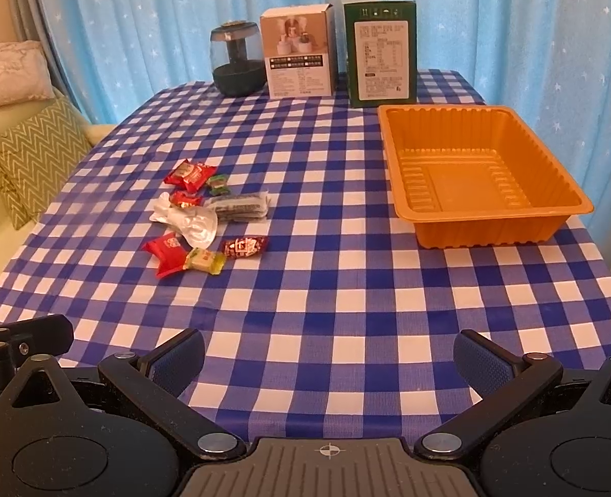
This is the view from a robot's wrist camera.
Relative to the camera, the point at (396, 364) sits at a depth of 30.1 centimeters.
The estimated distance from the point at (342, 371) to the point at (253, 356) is 7.8 centimeters.
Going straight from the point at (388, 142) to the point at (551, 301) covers 26.3 centimeters.
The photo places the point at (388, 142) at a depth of 44.7 centimeters.
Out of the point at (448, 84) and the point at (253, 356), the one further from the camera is the point at (448, 84).
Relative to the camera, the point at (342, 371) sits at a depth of 30.3 centimeters.
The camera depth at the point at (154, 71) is 117.9 centimeters.
